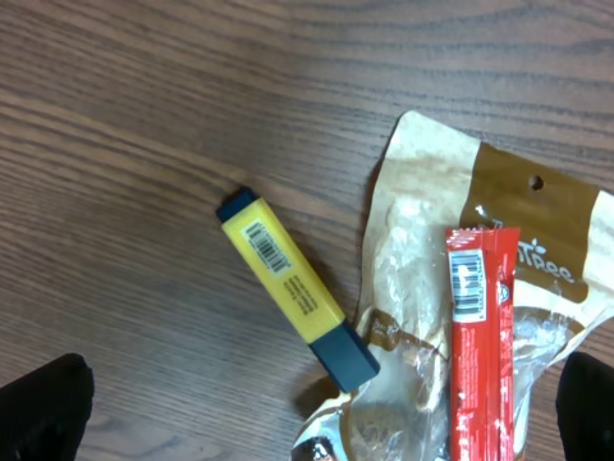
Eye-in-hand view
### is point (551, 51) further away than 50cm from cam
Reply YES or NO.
NO

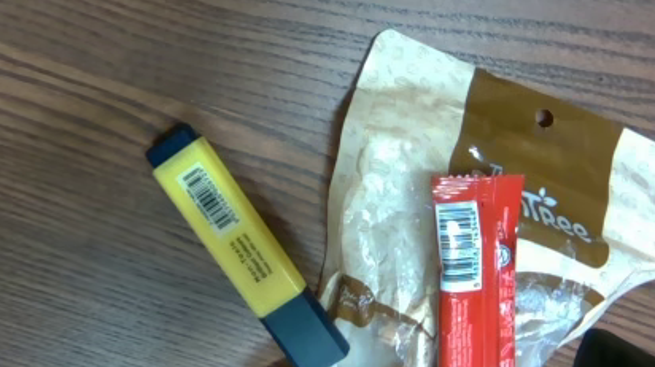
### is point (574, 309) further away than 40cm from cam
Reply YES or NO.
NO

